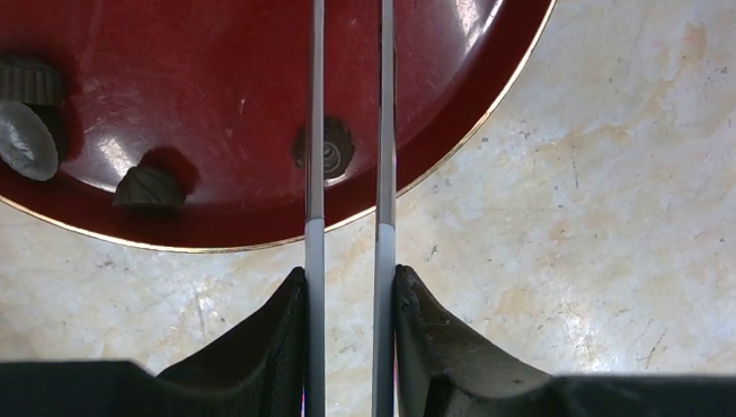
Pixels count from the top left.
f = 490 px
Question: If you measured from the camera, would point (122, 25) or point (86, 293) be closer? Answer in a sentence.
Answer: Point (122, 25) is closer to the camera.

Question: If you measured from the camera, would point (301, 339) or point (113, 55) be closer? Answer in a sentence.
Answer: Point (301, 339) is closer to the camera.

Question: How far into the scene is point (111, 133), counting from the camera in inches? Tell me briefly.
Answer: About 8.6 in.

